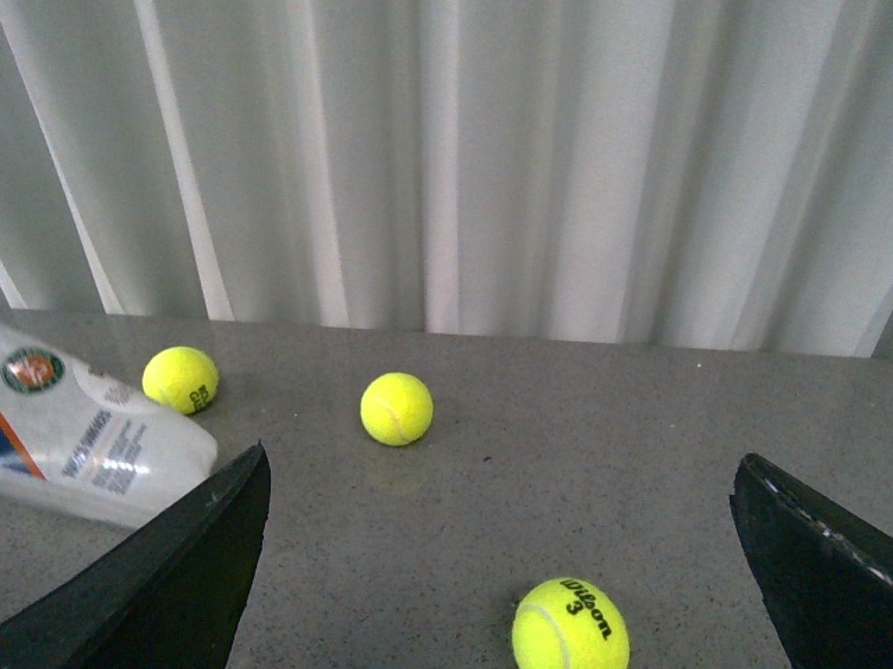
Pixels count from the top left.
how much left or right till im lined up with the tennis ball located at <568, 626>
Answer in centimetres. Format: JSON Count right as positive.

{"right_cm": 6}

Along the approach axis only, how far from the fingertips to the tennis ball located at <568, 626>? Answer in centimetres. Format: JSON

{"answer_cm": 11}

